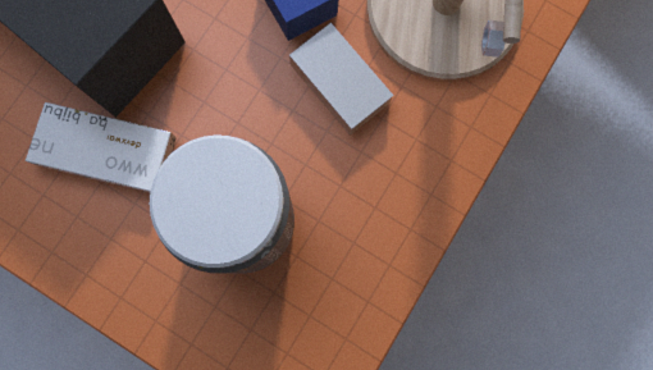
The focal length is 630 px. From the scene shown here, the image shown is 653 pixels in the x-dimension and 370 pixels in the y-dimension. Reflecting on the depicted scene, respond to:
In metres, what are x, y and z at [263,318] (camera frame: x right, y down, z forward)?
(-0.048, 0.101, 0.486)

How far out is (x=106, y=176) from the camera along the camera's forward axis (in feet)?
1.563

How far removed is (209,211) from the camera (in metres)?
0.346

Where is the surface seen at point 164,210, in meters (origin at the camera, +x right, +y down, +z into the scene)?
(-0.089, 0.014, 0.345)

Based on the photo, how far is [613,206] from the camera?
1206mm

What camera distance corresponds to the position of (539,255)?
46.83 inches

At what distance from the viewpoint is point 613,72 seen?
124.2 cm

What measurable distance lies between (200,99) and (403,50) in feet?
0.555

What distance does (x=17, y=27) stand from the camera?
1.378 ft

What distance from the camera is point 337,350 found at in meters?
0.484

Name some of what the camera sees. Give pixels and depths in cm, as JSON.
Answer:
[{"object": "box", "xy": [99, 147], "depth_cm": 47.9}, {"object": "jar", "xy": [222, 206], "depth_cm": 34.6}, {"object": "nut", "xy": [493, 39], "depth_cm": 31.9}]

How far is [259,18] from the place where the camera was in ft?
1.702
